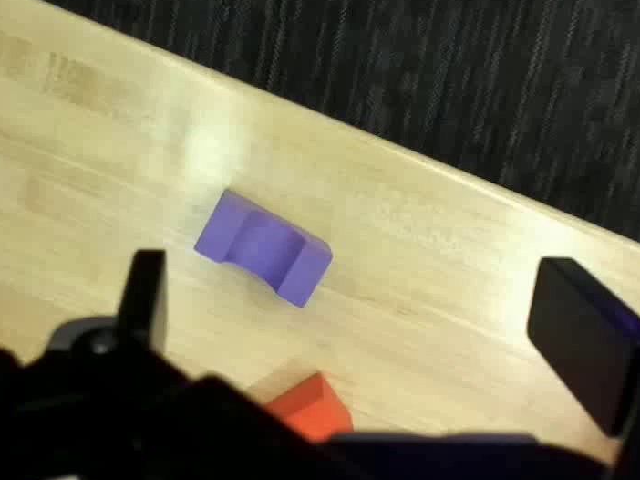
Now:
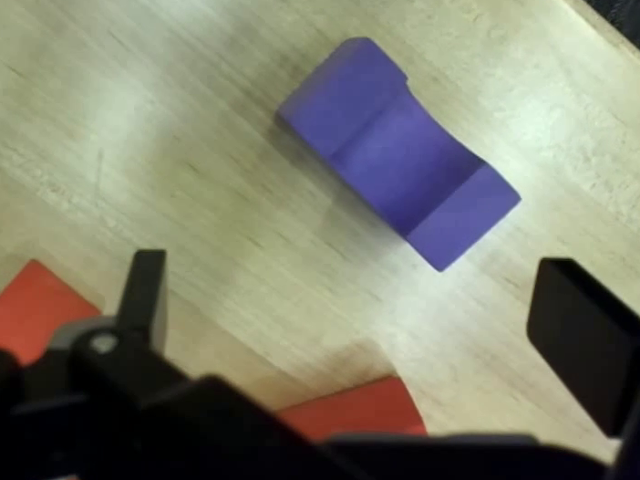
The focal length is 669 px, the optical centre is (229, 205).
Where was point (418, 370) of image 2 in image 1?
[332, 366]
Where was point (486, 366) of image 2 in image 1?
[372, 353]
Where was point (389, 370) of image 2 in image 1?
[314, 370]
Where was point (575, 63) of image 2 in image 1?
[361, 165]
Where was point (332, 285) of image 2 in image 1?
[263, 327]
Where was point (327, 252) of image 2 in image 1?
[254, 308]
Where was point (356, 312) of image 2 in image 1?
[283, 339]
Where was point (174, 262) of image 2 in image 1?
[169, 336]
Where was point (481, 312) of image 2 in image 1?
[358, 321]
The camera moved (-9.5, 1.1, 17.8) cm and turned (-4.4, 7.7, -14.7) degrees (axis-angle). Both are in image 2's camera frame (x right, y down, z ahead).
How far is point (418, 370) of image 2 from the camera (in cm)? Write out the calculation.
Same point in image 1: (332, 366)
Lens distortion: small
Without the rotation = (332, 366) rotated by (4.4, -7.7, 14.7) degrees = (205, 321)
Disparity in x = 205 - 418 = -213 px
Pixels from centre = 205 - 229 = -24 px
Depth = (focal length * move right - pixels from centre * move ahead) / disparity = (669 * (-9.5) - (-24) * 17.8) / (-213) = (-6355.5 - (-427.2)) / (-213) = -5928.3 / (-213) = 27.8 cm
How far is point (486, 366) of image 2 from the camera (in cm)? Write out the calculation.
Same point in image 1: (372, 353)
Lens distortion: small
Without the rotation = (372, 353) rotated by (4.4, -7.7, 14.7) degrees = (245, 318)
Disparity in x = 245 - 486 = -241 px
Pixels from centre = 245 - 229 = 16 px
Depth = (focal length * move right - pixels from centre * move ahead) / disparity = (669 * (-9.5) - 16 * 17.8) / (-241) = (-6355.5 - 284.8) / (-241) = -6640.3 / (-241) = 27.6 cm
